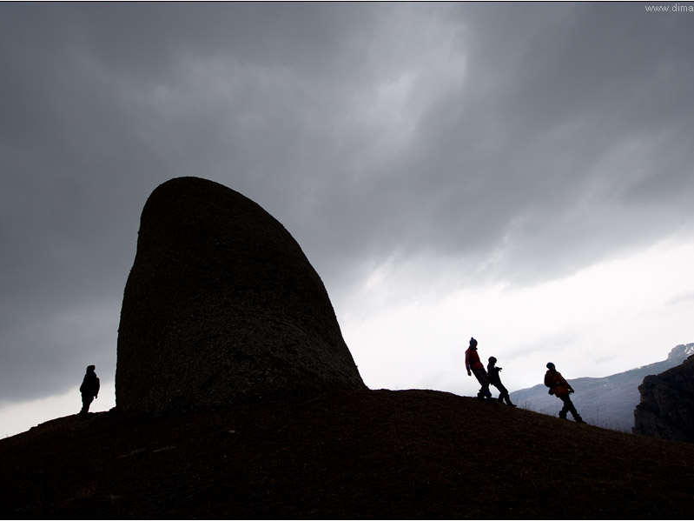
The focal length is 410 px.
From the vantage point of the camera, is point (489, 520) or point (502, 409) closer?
point (489, 520)

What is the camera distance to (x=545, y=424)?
8366 mm

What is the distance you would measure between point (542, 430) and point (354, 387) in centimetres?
465

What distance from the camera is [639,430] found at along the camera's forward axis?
2352 inches

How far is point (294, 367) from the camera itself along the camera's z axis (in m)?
9.91

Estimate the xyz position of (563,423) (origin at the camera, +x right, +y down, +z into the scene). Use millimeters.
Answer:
(4787, 3626, 9006)

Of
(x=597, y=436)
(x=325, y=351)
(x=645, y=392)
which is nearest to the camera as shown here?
(x=597, y=436)

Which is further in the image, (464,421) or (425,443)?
(464,421)

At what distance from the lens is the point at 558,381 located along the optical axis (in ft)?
39.1

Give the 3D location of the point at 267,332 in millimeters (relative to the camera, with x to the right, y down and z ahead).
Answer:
(-2085, 1898, 10542)

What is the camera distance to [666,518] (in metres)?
4.38

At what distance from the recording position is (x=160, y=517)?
14.6 ft

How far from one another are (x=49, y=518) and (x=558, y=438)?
7.69m

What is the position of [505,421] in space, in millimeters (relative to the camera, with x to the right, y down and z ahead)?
(3257, 3323, 8343)

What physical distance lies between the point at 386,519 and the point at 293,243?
1247 centimetres

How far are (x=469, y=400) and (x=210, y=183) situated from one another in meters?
12.6

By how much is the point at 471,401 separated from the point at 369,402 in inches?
114

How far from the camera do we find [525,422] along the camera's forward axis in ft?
27.7

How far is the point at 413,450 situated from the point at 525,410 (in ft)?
16.4

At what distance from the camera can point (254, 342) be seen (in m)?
10.1

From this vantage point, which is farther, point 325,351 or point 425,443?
point 325,351

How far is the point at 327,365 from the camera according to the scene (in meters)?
10.7

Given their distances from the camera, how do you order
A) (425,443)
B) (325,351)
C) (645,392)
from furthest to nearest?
(645,392), (325,351), (425,443)
